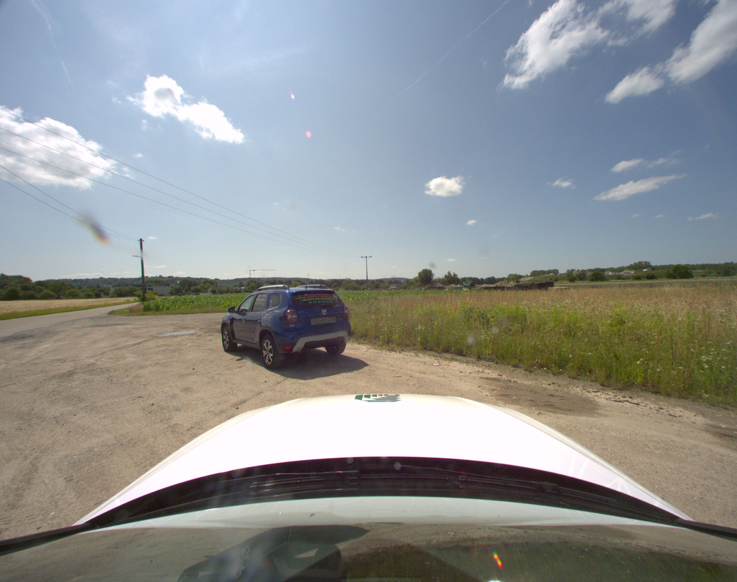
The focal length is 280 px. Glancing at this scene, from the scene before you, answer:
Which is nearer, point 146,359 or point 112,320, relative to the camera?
point 146,359

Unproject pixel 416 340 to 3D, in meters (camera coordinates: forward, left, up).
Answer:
(7.25, -1.13, -1.34)

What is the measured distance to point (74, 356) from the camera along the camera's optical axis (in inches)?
286

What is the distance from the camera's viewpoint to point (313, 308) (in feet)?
18.2

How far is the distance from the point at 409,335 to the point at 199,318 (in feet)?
46.9

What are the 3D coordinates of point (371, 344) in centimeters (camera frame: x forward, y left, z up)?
(766, 7, -152)

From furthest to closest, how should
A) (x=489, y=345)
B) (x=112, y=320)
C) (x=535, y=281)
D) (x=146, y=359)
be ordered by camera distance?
(x=535, y=281) → (x=112, y=320) → (x=146, y=359) → (x=489, y=345)

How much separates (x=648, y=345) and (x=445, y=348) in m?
3.58

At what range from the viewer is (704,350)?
3985 mm

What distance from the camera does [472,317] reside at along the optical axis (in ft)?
27.8

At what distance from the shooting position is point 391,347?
6.95m

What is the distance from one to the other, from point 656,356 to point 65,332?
18.6m

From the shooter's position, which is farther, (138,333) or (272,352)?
(138,333)

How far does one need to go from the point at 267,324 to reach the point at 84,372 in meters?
3.86

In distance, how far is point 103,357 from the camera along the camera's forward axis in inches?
275

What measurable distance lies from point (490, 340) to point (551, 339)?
47.7 inches

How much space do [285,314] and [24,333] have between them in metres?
14.8

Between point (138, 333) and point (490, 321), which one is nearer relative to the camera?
point (490, 321)

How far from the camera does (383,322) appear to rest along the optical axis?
27.9 feet

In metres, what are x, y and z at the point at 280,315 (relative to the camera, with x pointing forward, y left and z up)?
(5.39, 1.83, -0.49)

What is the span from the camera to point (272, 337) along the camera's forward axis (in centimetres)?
540

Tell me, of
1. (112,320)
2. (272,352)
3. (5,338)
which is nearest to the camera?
(272,352)

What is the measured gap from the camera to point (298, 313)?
5327 mm
